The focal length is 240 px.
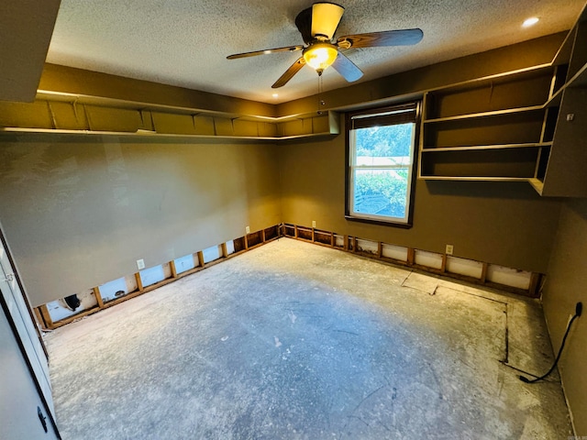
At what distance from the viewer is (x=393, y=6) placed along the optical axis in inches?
65.7

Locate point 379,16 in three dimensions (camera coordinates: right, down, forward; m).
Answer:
(0.64, -1.51, 1.79)

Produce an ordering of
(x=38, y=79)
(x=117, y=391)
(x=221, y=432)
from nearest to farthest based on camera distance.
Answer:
(x=38, y=79) → (x=221, y=432) → (x=117, y=391)

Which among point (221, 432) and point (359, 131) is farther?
point (359, 131)

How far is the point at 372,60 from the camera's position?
8.31ft

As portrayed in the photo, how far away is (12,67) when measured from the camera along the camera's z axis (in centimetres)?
77

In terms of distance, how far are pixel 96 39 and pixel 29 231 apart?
184 cm

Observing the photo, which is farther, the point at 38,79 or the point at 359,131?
the point at 359,131

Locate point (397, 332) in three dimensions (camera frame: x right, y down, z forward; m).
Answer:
(0.96, 1.04, 2.23)

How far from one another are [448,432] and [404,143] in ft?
9.83

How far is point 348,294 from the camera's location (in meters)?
2.88

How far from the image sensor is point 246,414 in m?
1.56

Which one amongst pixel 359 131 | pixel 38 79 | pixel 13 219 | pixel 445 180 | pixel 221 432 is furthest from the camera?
pixel 359 131

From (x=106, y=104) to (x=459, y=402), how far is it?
4032 millimetres

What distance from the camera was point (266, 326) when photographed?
2.38 meters

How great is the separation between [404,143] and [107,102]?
350 centimetres

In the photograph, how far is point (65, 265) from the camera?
2.52m

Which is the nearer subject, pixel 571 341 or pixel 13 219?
pixel 571 341

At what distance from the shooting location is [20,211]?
2.21 metres

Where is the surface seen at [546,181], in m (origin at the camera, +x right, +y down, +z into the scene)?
(1.61, -0.25, 1.53)

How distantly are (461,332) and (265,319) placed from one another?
184 centimetres

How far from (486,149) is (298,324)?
275 centimetres

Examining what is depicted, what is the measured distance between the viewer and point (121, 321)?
2.59m
